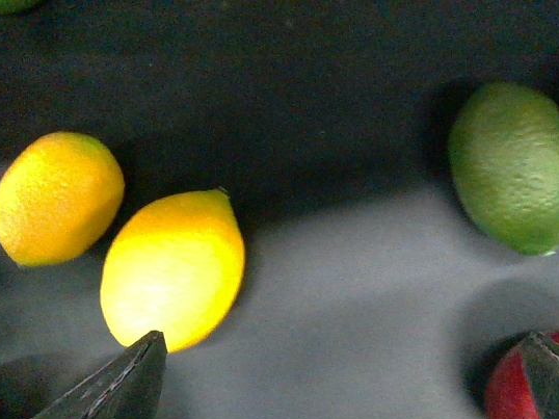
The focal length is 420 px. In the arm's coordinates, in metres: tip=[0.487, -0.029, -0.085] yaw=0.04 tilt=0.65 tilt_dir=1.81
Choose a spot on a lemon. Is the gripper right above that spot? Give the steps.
Lemon: at (172, 270)
Where the gripper would land: (353, 322)
Error right in the image ≈ -0.079 m
Error up in the image ≈ 0.023 m
Image right, in the arm's axes = (cos(yaw), sin(yaw)) = (cos(0.04), sin(0.04)) = (0.999, 0.040)
Image up, in the arm's axes = (-sin(yaw), cos(yaw)) = (-0.040, 0.999)
Move = error right × image right + error up × image up = -0.079 × (0.999, 0.040) + 0.023 × (-0.040, 0.999) = (-0.080, 0.020) m
New position = tip + move = (0.487, -0.029) + (-0.080, 0.020) = (0.407, -0.009) m
Length of the move = √((-0.080)² + 0.020²) = 0.082 m
Lined up (within 0.02 m)? 0.082 ≥ 0.02, so no
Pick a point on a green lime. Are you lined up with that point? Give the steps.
Green lime: at (516, 167)
Where the gripper would land: (353, 322)
Error right in the image ≈ 0.073 m
Error up in the image ≈ 0.071 m
Image right, in the arm's axes = (cos(yaw), sin(yaw)) = (cos(0.04), sin(0.04)) = (0.999, 0.040)
Image up, in the arm's axes = (-sin(yaw), cos(yaw)) = (-0.040, 0.999)
Move = error right × image right + error up × image up = 0.073 × (0.999, 0.040) + 0.071 × (-0.040, 0.999) = (0.070, 0.074) m
New position = tip + move = (0.487, -0.029) + (0.070, 0.074) = (0.557, 0.045) m
Length of the move = √(0.070² + 0.074²) = 0.102 m
Lined up (within 0.02 m)? 0.102 ≥ 0.02, so no
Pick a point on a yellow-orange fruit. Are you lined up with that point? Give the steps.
Yellow-orange fruit: at (58, 199)
Where the gripper would land: (353, 322)
Error right in the image ≈ -0.144 m
Error up in the image ≈ 0.059 m
Image right, in the arm's axes = (cos(yaw), sin(yaw)) = (cos(0.04), sin(0.04)) = (0.999, 0.040)
Image up, in the arm's axes = (-sin(yaw), cos(yaw)) = (-0.040, 0.999)
Move = error right × image right + error up × image up = -0.144 × (0.999, 0.040) + 0.059 × (-0.040, 0.999) = (-0.146, 0.053) m
New position = tip + move = (0.487, -0.029) + (-0.146, 0.053) = (0.341, 0.024) m
Length of the move = √((-0.146)² + 0.053²) = 0.155 m
Lined up (within 0.02 m)? 0.155 ≥ 0.02, so no
